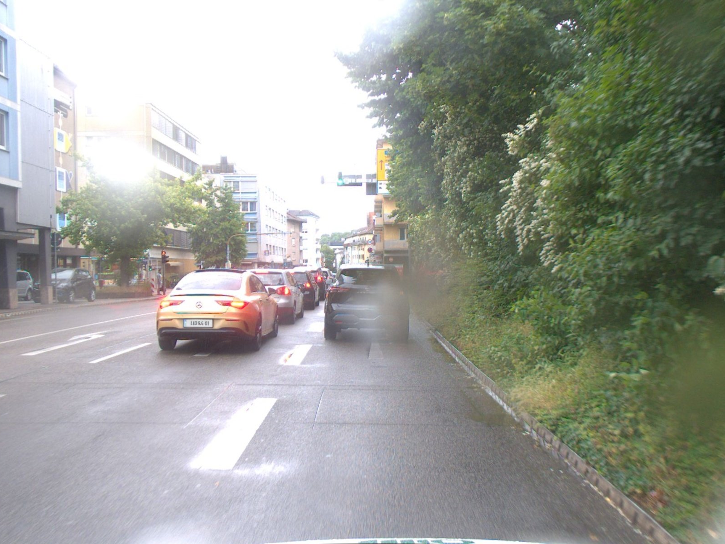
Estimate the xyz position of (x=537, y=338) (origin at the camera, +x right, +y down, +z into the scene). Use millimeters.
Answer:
(2134, 772, 8885)

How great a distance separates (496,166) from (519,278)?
1.73 meters

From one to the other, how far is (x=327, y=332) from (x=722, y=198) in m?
10.7

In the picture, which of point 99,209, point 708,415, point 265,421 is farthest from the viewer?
point 99,209

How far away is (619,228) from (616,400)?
1.40m

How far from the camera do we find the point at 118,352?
43.2 feet

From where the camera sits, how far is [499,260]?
42.8 feet

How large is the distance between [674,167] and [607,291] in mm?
1532

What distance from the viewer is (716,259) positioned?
191 inches

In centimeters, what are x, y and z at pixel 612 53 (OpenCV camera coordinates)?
(192, -160, 557)

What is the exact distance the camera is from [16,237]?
1147 inches

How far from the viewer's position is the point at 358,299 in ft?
48.6

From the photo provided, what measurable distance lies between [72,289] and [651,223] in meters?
33.9

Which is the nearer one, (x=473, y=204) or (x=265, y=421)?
(x=265, y=421)

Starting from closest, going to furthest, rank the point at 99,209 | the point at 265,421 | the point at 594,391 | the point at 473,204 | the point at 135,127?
the point at 594,391
the point at 265,421
the point at 473,204
the point at 99,209
the point at 135,127

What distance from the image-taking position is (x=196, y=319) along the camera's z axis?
12.7 meters

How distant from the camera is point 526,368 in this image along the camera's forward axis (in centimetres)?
877

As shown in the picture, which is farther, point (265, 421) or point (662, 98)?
point (265, 421)

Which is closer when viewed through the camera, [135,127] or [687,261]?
[687,261]

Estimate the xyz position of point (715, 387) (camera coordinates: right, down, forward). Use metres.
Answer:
(2.43, 0.76, 4.99)

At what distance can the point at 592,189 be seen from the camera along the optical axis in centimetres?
639

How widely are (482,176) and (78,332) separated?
10.3m

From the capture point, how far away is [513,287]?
12535 mm
